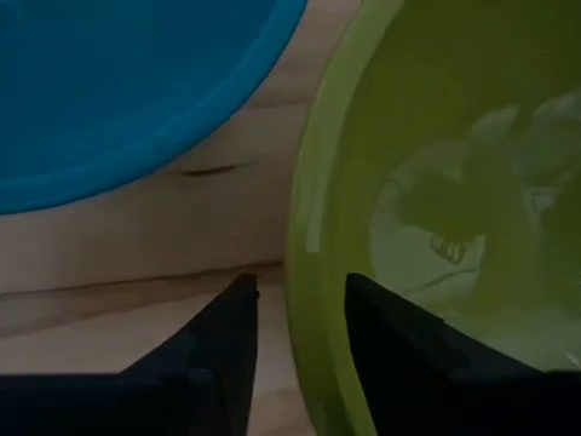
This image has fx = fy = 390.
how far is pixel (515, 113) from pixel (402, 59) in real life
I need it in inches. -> 2.1 inches
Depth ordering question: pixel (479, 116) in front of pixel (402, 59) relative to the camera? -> No
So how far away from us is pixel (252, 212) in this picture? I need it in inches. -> 6.3 inches
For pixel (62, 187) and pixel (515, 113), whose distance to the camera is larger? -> Pixel (515, 113)
